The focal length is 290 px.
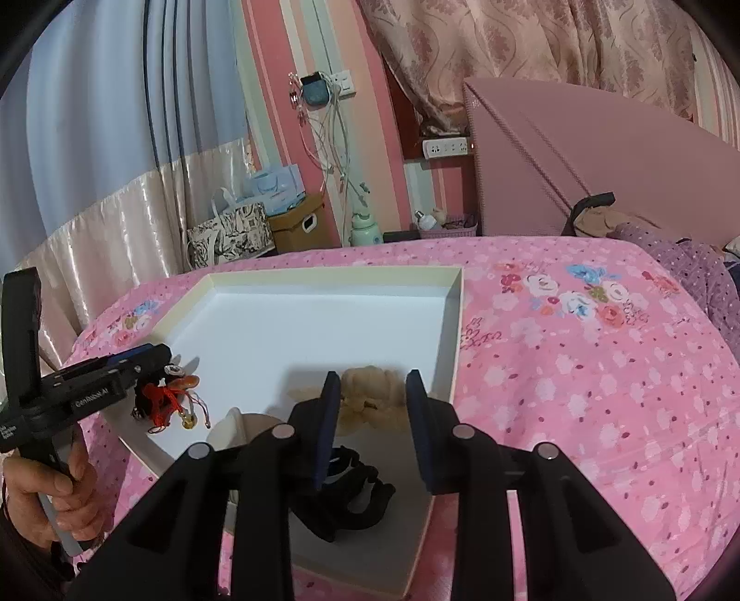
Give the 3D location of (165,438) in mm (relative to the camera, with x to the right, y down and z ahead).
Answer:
(-177, 116, 179)

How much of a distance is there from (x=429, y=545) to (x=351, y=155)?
1.000 m

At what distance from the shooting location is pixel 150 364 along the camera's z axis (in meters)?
0.183

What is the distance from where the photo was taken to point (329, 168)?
0.920m

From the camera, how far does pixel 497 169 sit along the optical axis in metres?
0.694

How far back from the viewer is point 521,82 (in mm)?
564

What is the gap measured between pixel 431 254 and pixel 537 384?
198 millimetres

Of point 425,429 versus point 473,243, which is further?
point 473,243

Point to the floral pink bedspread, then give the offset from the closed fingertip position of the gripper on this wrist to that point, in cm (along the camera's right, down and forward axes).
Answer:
(578,370), offset (14.2, 0.9, 2.5)

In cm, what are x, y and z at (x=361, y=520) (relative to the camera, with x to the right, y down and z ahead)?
(-0.4, 9.8, 10.2)

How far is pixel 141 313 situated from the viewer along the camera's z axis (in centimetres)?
35.8

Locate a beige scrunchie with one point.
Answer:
[370,402]

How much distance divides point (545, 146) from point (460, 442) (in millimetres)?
886

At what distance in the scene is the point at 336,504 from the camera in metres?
0.103

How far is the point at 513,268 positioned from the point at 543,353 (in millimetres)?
116

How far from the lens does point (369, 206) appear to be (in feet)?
3.205

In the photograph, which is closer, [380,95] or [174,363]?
[174,363]

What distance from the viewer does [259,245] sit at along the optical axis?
71.2 centimetres

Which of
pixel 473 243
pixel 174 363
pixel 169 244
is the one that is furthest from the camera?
pixel 169 244
